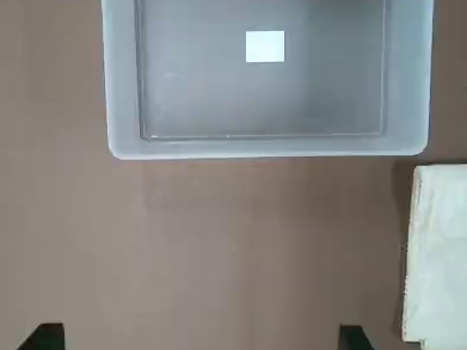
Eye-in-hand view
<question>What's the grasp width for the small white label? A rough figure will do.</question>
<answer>2 in</answer>
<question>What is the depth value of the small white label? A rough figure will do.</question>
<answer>22 in</answer>
